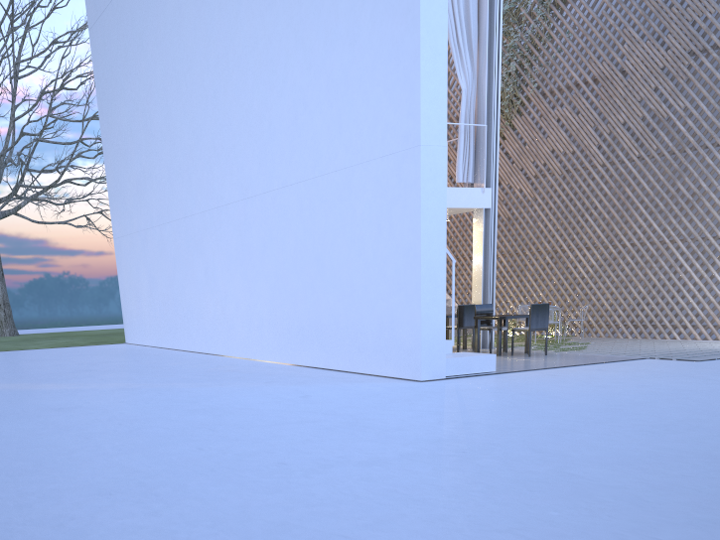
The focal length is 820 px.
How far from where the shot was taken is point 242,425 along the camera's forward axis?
3890mm

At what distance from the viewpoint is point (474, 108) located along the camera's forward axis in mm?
8213

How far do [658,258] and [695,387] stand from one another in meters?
4.19

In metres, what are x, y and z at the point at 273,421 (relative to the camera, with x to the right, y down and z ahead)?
(-0.42, 0.69, 3.98)

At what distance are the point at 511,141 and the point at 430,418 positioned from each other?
22.5ft

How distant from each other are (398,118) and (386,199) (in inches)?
18.2

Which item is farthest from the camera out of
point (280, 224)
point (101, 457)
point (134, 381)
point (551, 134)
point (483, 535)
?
point (551, 134)

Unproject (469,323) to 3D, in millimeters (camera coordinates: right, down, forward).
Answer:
(1002, 472, 7871)

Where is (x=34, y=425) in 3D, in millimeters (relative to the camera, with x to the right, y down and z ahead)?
(-1665, 740, 4144)

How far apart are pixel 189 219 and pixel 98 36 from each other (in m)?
3.64

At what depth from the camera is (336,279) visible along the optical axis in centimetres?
648

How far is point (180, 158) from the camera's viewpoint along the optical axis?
9.39 meters

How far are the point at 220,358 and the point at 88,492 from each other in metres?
5.79

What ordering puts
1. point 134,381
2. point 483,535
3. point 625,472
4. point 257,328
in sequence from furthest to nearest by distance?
point 257,328 → point 134,381 → point 625,472 → point 483,535

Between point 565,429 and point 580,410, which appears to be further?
point 580,410

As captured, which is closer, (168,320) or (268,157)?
(268,157)

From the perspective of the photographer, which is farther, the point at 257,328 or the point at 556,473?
the point at 257,328

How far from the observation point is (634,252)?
8.91 meters

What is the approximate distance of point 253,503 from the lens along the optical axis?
2.34 m

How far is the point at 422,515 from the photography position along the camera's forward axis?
7.04ft

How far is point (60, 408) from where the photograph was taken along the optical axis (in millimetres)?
4810

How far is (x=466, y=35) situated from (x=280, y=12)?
1843 mm

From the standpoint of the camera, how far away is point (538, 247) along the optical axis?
394 inches
